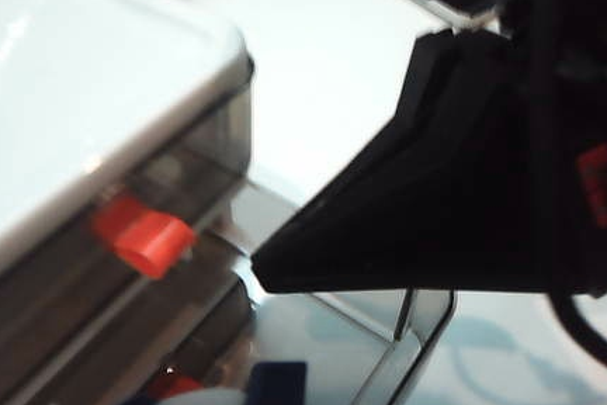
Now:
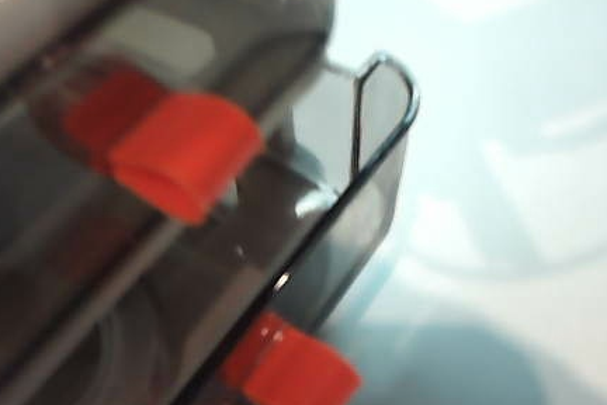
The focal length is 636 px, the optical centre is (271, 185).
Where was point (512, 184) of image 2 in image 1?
hidden
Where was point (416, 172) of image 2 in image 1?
hidden
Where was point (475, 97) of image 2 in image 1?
hidden
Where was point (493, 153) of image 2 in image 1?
hidden
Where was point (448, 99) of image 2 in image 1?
hidden
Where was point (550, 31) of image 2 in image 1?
hidden
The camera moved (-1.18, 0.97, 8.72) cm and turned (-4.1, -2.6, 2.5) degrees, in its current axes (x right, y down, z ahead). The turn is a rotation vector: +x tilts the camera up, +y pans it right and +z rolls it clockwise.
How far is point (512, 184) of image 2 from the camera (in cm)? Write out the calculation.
Match in image 1: hidden, so can't triangulate
Depth ≈ 24.4 cm
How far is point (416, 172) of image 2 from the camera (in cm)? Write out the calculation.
Match in image 1: hidden, so can't triangulate
Depth ≈ 25.1 cm
